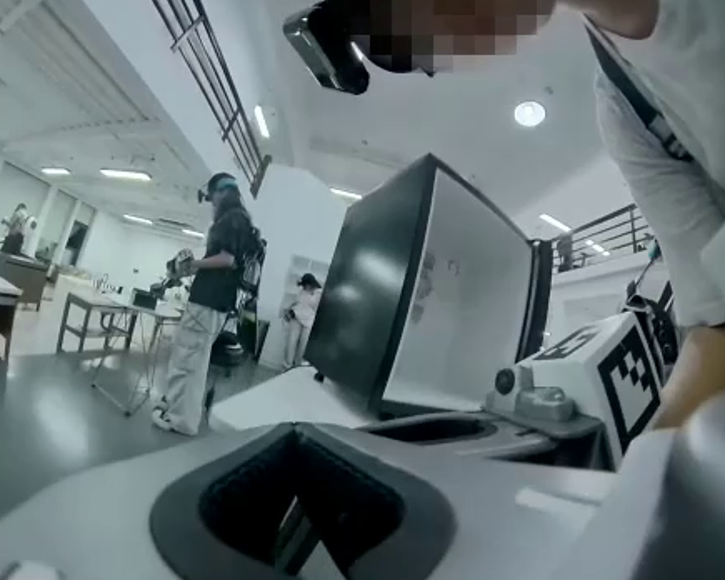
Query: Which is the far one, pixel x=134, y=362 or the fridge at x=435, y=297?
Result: pixel x=134, y=362
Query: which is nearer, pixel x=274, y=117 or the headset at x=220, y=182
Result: headset at x=220, y=182
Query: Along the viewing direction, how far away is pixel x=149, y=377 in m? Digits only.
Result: 1.61
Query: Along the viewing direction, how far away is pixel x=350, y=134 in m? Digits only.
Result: 6.04
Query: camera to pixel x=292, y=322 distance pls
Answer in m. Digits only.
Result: 3.68
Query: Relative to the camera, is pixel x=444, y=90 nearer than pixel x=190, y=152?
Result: Nope
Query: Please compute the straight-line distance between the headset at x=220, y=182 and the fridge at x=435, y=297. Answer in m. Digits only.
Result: 1.42
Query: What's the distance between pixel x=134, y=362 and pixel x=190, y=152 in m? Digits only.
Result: 2.53
